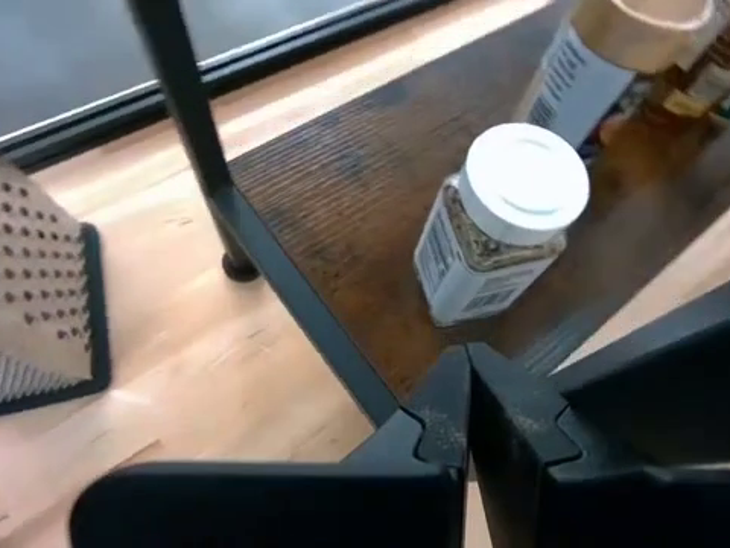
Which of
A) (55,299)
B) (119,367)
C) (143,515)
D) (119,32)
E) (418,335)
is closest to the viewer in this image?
(143,515)

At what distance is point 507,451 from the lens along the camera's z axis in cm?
6.9

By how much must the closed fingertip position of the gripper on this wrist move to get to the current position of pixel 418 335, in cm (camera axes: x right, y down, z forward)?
(0.6, 1.0, 13.5)

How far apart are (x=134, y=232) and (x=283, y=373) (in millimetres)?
159

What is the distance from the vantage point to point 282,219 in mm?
265

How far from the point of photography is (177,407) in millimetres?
343

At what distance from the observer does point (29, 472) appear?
323mm

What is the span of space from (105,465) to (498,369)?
0.322m

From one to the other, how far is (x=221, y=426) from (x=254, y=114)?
263 millimetres

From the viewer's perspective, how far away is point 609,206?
28.8 centimetres

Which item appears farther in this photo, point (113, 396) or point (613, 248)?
point (113, 396)

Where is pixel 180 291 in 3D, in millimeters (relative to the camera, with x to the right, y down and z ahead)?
(-134, 13, 376)

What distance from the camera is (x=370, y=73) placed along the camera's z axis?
1.550 ft

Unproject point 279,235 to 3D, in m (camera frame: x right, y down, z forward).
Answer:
(-0.044, -0.020, 0.261)

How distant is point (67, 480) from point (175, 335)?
0.106 meters

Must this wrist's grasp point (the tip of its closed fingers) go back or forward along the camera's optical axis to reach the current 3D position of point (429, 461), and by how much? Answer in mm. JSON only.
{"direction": "back", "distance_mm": 51}

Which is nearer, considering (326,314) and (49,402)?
(326,314)

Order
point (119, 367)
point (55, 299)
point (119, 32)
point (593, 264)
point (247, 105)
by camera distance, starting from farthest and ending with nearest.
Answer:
point (119, 32)
point (247, 105)
point (119, 367)
point (55, 299)
point (593, 264)

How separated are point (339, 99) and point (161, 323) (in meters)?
0.247

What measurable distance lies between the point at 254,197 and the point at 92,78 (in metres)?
1.468

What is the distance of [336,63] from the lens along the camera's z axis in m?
0.474

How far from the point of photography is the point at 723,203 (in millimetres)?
300

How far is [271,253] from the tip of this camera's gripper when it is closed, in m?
0.167

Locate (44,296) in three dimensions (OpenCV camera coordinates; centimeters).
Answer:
(-18.8, 1.3, 30.9)

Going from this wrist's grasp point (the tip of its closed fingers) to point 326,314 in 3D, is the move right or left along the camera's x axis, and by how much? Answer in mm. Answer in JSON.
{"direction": "left", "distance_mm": 40}

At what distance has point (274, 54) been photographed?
0.455m

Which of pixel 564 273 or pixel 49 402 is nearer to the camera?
pixel 564 273
